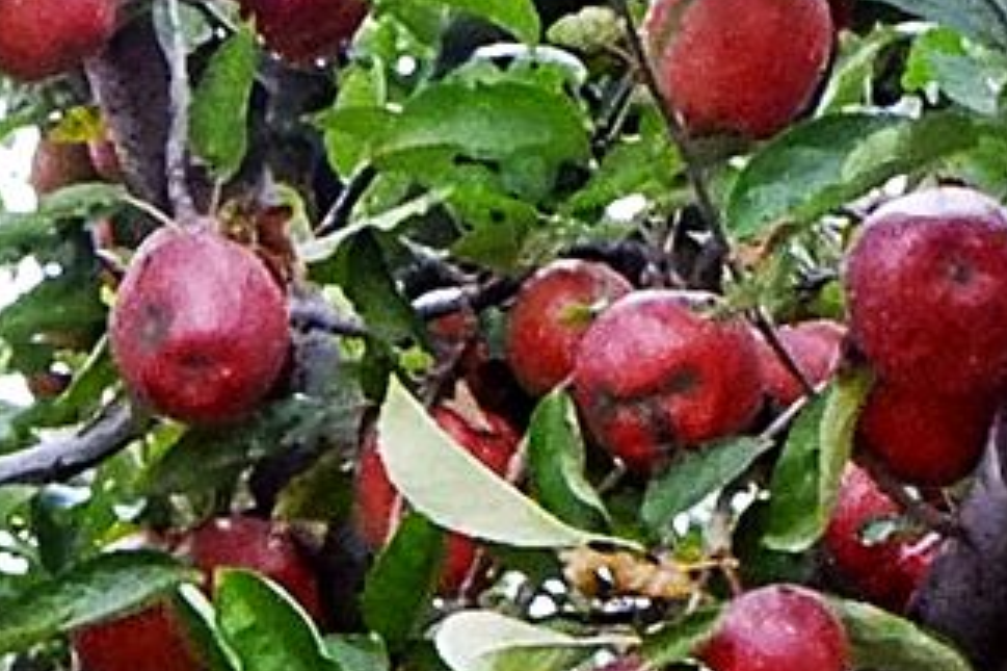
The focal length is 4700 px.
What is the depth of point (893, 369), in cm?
163.1
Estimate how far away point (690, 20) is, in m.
1.799
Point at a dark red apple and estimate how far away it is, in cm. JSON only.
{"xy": [740, 45], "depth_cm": 178.8}
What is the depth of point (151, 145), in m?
1.944
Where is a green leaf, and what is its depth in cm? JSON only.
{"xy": [459, 482], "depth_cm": 165.5}
